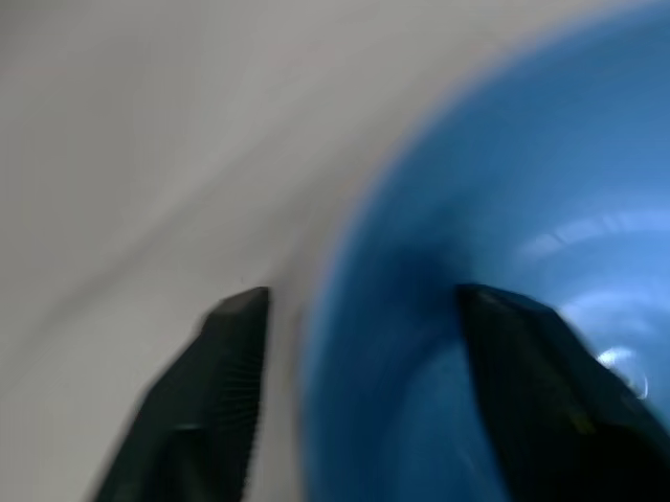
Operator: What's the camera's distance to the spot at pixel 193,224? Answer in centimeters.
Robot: 12.4
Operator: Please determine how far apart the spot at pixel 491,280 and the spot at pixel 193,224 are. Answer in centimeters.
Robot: 8.5
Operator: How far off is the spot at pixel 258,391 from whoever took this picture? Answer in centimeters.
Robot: 8.1
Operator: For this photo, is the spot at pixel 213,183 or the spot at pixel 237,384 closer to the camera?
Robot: spot at pixel 237,384
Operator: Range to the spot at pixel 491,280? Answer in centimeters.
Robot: 9.6
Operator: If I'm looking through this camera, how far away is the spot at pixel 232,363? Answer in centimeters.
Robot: 7.1
